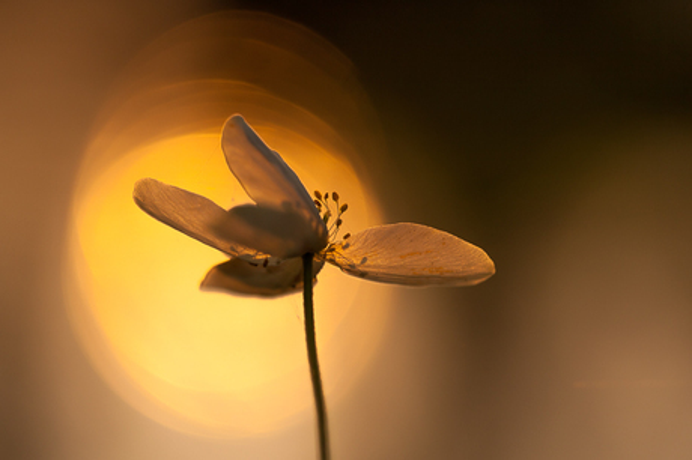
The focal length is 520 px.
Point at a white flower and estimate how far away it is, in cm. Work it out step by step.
Pixel: (300, 232)
Opposite edges: (134, 190), (489, 274)
Size in pixels = √((489 - 134)² + (274 - 190)²) = 365 px
True size ≈ 3.7 cm
Distance from the camera = focal length × true size / size in pixels = 520 × 3.7 / 365 = 5.3 cm
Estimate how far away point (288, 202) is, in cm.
5.0
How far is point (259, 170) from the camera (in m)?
0.048
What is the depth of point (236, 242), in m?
0.052
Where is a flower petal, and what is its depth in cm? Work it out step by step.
Pixel: (411, 257)
Opposite edges: (328, 250), (494, 265)
Size in pixels = √((494 - 328)² + (265 - 250)²) = 167 px
True size ≈ 1.7 cm
Distance from the camera = focal length × true size / size in pixels = 520 × 1.7 / 167 = 5.3 cm
